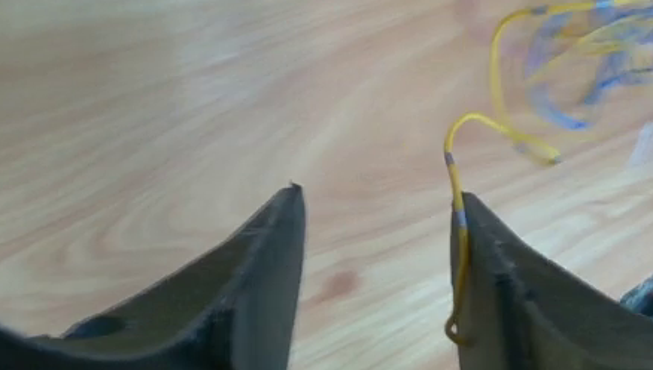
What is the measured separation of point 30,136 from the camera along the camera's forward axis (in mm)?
175

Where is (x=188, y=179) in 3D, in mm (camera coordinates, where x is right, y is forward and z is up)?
(-42, 206, 2)

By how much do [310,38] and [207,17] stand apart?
3.6 cm

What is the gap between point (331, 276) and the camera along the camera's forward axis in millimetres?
256

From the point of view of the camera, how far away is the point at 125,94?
184 millimetres

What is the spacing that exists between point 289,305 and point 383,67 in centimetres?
13.2

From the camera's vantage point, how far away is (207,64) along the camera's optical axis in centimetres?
19.4

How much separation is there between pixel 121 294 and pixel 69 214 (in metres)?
0.033

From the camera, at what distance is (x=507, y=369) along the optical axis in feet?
0.268

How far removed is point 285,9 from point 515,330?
0.147m

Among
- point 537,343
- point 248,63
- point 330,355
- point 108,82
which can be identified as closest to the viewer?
point 537,343

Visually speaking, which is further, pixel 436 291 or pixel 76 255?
pixel 436 291

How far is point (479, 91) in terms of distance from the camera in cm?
26.5

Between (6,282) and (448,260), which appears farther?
(448,260)

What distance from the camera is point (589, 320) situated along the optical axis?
78 mm

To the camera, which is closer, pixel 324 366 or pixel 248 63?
pixel 248 63

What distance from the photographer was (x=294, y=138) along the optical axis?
222mm

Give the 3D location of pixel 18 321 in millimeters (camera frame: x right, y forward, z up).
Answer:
(-86, 194, -38)

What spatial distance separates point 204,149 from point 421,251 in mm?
117

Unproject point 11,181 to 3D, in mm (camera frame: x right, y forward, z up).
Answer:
(-82, 177, 1)

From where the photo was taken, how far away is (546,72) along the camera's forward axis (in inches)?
11.17

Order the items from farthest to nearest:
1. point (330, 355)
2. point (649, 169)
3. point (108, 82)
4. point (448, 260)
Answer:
point (649, 169)
point (448, 260)
point (330, 355)
point (108, 82)

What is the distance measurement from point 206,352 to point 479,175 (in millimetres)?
233
